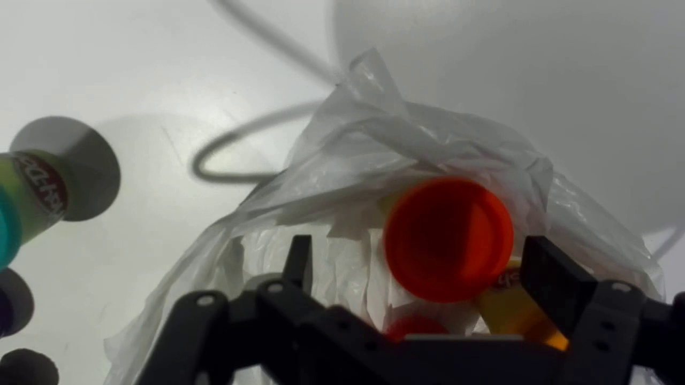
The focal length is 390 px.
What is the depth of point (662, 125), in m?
0.20
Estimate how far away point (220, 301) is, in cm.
10.7
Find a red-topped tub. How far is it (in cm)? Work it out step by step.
Location: (448, 240)
Edges: (404, 288), (489, 191)
Size in pixels = √((489 − 404)² + (288 − 191)²) = 129 px
Physical size ≈ 5.2 cm
Depth = focal length × physical size ÷ size in pixels = 390 × 5.2 ÷ 129 = 15.7 cm
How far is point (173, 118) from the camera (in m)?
0.19
